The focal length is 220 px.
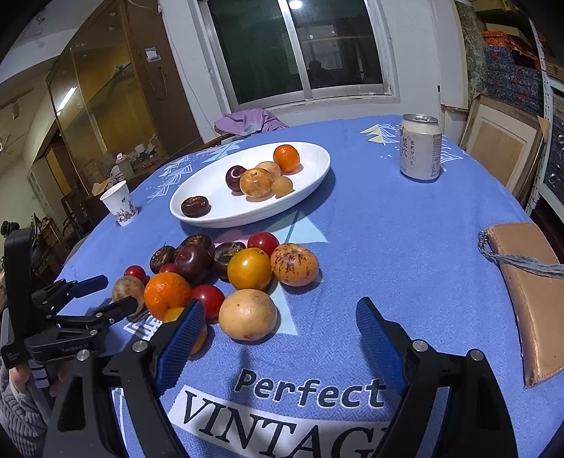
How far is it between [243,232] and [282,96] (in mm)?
1418

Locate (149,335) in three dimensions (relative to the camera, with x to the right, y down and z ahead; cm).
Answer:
(-13.4, 10.5, 17.5)

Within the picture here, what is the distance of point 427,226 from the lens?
7.98 inches

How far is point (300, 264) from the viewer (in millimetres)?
168

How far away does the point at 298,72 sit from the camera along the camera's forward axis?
120.5cm

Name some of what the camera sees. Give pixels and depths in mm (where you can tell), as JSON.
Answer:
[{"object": "tan pouch", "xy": [529, 284]}, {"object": "drink can", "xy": [420, 148], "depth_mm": 242}, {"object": "pale yellow fruit", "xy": [247, 314], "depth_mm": 145}]

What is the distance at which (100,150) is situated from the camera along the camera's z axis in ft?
4.609

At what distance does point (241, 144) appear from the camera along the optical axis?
1.933 ft

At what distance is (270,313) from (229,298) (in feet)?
0.109

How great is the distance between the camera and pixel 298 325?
0.158 meters

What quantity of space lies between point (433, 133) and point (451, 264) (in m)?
0.177

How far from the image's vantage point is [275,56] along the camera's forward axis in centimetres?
116.5

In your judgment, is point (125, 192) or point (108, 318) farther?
point (125, 192)

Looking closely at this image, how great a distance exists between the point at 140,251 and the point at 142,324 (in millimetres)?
151

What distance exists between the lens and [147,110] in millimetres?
973

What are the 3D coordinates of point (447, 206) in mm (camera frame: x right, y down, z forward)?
(202, -31, 217)

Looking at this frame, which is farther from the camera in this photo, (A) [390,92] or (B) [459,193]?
(A) [390,92]
